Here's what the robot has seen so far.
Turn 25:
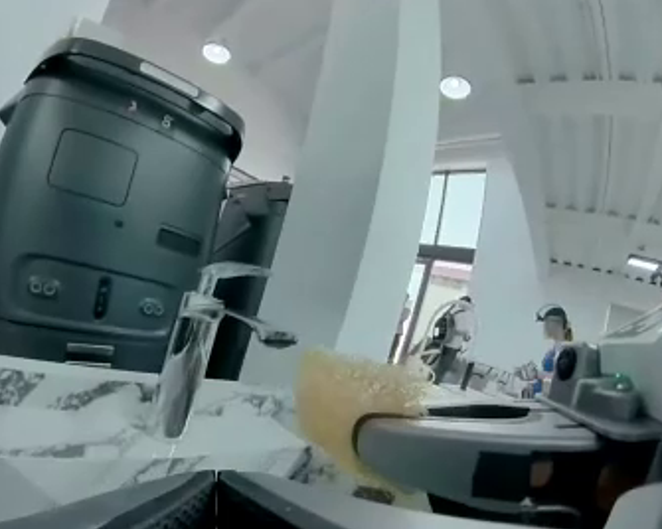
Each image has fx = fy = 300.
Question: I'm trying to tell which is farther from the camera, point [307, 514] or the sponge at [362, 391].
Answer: sponge at [362, 391]

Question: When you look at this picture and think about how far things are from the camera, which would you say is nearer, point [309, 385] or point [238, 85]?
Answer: point [309, 385]

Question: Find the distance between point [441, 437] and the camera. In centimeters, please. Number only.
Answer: 11.4

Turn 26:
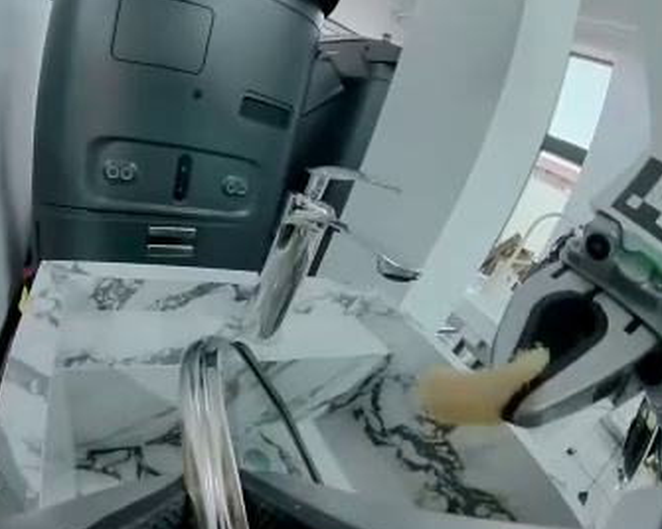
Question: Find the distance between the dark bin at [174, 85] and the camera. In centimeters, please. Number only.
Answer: 46.1

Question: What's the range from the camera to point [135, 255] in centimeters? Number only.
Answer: 52.5

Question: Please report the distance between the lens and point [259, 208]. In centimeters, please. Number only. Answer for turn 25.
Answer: 106.6

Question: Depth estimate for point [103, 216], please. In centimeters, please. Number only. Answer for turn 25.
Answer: 47.5

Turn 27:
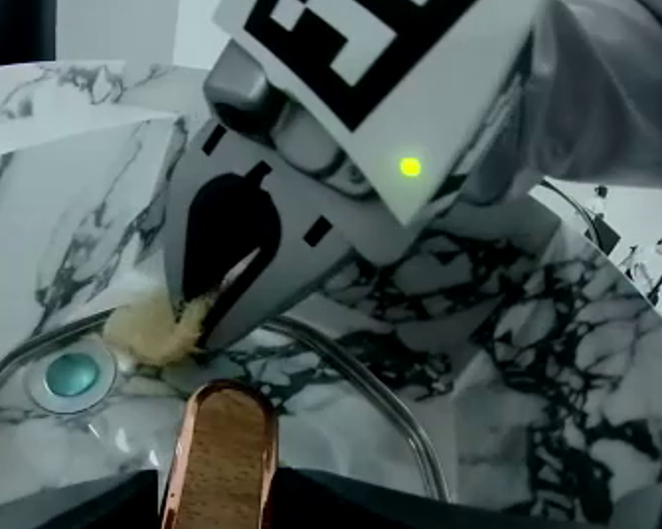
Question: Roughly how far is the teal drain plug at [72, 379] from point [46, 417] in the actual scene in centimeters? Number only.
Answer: 3.1

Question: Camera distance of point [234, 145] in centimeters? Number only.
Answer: 12.8

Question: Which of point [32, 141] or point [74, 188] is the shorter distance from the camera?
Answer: point [32, 141]

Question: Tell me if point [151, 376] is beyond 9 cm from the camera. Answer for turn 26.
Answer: Yes

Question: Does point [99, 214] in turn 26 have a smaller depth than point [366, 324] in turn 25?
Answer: Yes

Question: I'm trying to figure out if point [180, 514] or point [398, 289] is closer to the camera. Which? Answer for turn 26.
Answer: point [180, 514]

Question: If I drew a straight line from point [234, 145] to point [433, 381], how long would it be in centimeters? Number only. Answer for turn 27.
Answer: 25.2

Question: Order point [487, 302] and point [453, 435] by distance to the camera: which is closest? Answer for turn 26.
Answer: point [453, 435]

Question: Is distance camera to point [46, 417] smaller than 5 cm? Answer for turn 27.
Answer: No

